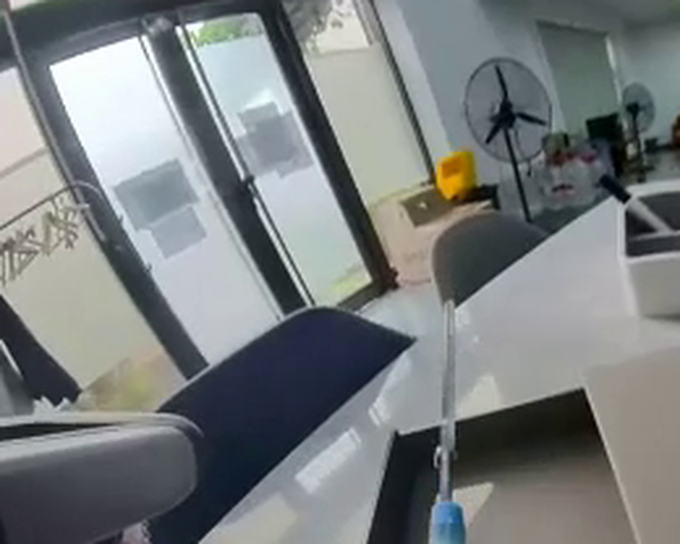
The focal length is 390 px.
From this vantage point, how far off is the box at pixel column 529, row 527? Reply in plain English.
The depth of the box at pixel column 529, row 527 is 0.16 m.
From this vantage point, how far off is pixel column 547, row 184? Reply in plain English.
The depth of pixel column 547, row 184 is 3.48 m.
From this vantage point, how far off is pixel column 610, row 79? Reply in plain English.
The depth of pixel column 610, row 79 is 5.30 m.
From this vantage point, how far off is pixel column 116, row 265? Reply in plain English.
The depth of pixel column 116, row 265 is 2.19 m.
